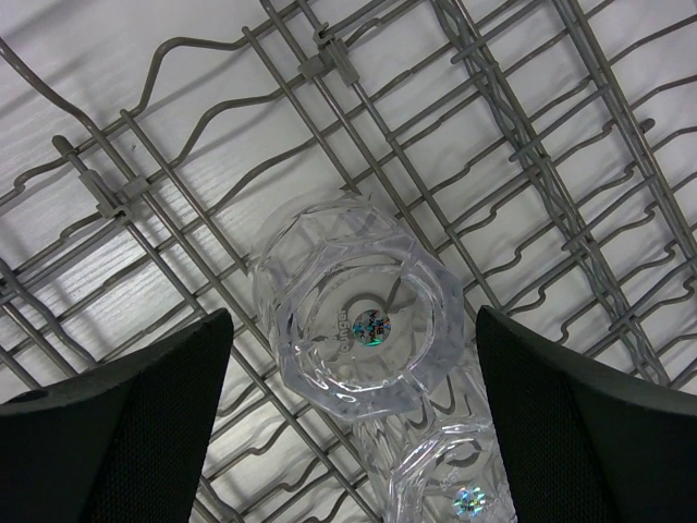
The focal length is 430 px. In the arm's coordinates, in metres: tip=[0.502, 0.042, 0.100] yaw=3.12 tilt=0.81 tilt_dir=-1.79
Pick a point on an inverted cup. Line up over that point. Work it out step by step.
Inverted cup: at (327, 262)
Going straight down, the gripper lands at: (350, 316)
Gap right in the picture: about -0.008 m
Gap up in the picture: about 0.020 m
Picture right, in the arm's axes = (cos(yaw), sin(yaw)) = (cos(3.12), sin(3.12)) = (-1.000, 0.022)
Picture up, in the arm's axes = (-sin(yaw), cos(yaw)) = (-0.022, -1.000)
Move = gap right * picture right + gap up * picture up = -0.008 * (-1.000, 0.022) + 0.020 * (-0.022, -1.000) = (0.008, -0.020) m
Target = tip + move = (0.502, 0.042) + (0.008, -0.020) = (0.510, 0.022) m
Distance to move = sqrt(0.008^2 + (-0.020)^2) = 0.022 m
Lined up before moving (within 0.02 m)? 0.022 >= 0.02, so no
